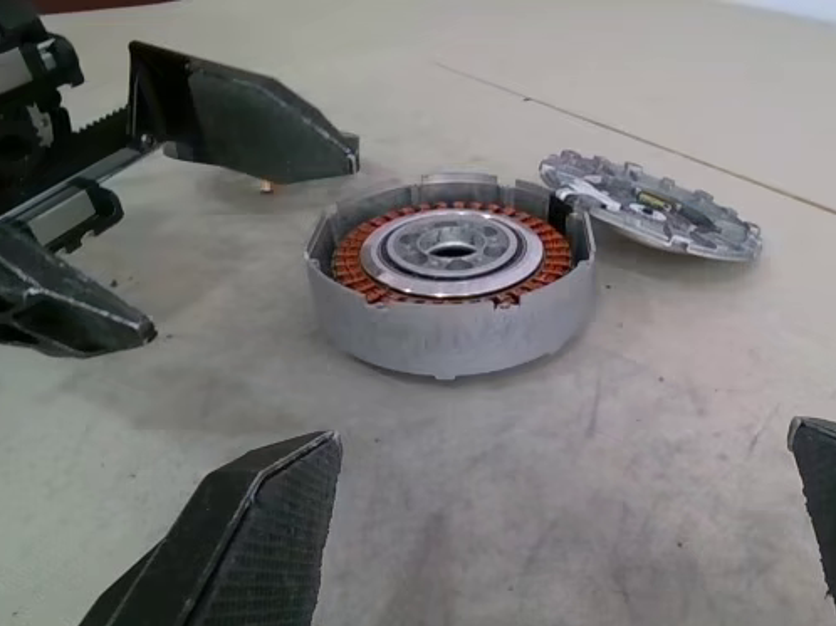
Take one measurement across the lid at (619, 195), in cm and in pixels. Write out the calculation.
Real size ≈ 8.7 cm
Endpoints: (541, 162), (759, 254)
Apparent size = √((759 − 541)² + (254 − 162)²) = 237 px
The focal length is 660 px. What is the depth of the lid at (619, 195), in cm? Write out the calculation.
Distance = focal length × real size ÷ apparent size = 660 × 8.7 ÷ 237 = 24.2 cm
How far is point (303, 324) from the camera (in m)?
0.204
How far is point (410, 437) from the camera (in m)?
0.171
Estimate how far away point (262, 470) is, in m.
0.077
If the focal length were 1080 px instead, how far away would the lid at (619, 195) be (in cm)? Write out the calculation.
Distance = focal length × real size ÷ apparent size = 1080 × 8.7 ÷ 237 = 39.6 cm
